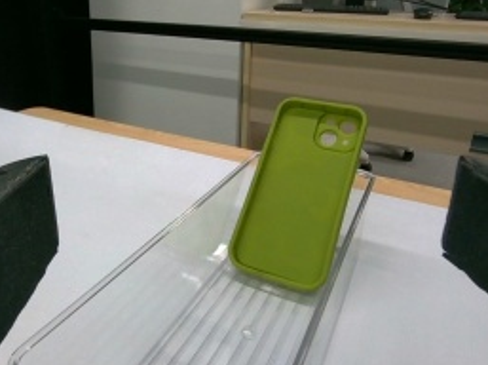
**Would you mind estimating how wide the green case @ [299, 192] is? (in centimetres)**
7.6 cm.

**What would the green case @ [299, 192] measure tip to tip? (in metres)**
0.153 m.

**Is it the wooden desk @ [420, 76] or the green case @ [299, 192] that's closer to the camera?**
The green case.

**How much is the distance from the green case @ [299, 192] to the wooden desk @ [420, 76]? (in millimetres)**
1184 mm.

